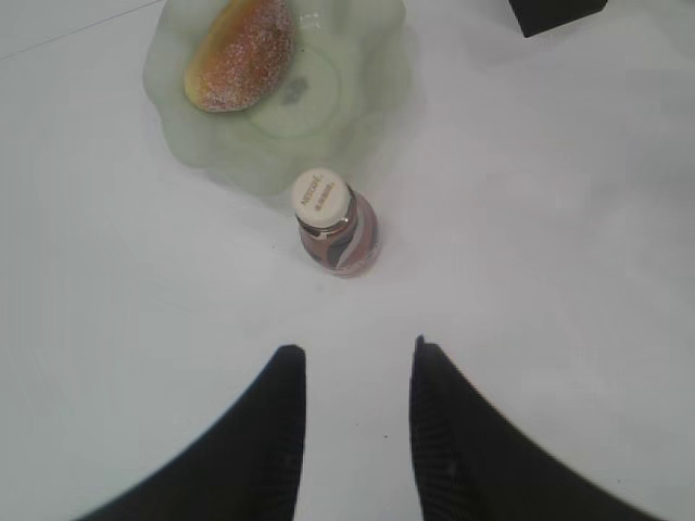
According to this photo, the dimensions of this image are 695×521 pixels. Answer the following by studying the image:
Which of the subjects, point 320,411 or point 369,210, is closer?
point 369,210

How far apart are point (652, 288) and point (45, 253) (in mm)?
513

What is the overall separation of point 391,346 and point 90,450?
0.264 metres

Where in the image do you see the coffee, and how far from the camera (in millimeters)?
(338,224), 306 millimeters

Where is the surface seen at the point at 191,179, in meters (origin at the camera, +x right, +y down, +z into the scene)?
(-0.139, -0.056, 0.479)

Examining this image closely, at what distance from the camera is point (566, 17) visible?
45.7cm

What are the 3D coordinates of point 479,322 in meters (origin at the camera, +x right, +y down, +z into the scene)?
(0.106, 0.065, 0.431)

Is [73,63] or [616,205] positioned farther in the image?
[73,63]

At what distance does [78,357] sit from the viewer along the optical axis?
1.515ft

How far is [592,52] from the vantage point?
460mm

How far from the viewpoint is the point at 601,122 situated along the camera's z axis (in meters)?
0.449

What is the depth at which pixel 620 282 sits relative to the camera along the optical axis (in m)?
0.426

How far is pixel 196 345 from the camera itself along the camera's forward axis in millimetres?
453

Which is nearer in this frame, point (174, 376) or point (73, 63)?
point (174, 376)

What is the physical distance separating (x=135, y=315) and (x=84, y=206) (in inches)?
4.39

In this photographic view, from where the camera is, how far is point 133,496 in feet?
0.218

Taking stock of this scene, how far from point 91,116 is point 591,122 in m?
0.444

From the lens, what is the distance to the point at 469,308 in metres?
0.434
